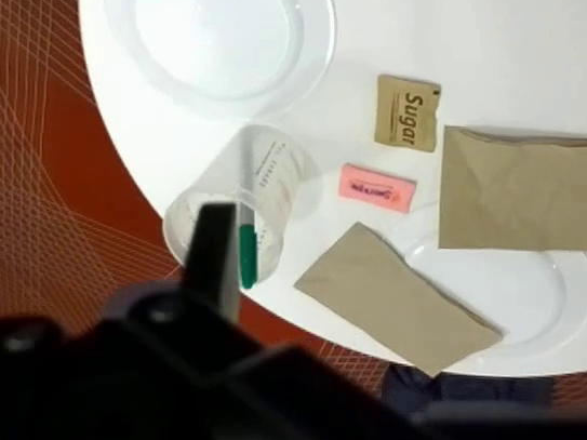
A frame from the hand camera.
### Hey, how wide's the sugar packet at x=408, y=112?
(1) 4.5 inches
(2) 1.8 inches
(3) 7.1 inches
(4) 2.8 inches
2

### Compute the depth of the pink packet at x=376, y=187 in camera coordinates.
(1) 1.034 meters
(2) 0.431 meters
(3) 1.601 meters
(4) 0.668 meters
4

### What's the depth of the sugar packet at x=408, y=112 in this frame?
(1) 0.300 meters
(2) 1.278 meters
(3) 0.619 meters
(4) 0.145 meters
3

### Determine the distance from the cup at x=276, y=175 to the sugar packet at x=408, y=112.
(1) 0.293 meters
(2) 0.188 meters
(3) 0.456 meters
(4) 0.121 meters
4

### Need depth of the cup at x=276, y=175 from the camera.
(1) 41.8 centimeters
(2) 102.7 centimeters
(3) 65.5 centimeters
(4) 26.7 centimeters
3

